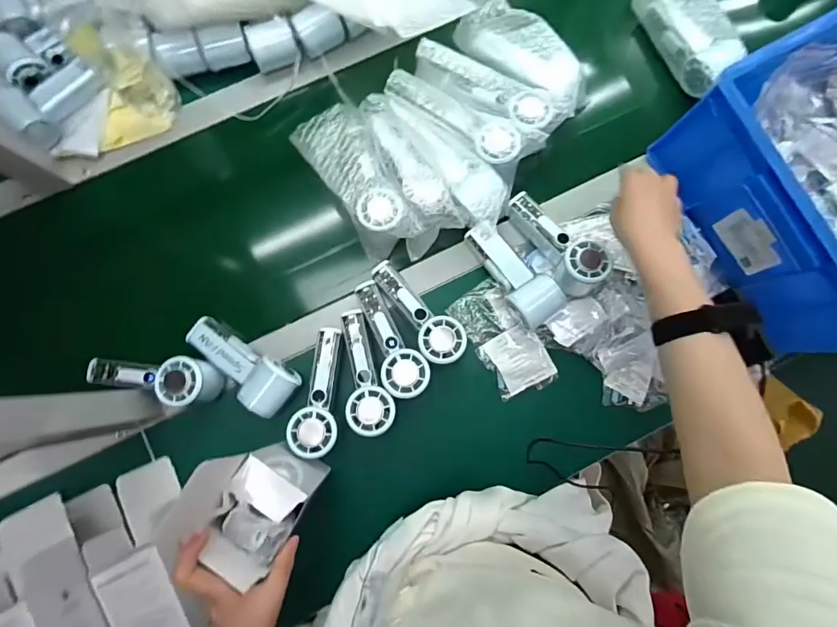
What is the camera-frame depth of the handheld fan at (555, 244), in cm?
57.4
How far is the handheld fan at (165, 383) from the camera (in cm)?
55.5
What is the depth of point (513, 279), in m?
0.548
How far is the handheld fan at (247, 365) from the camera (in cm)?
55.1
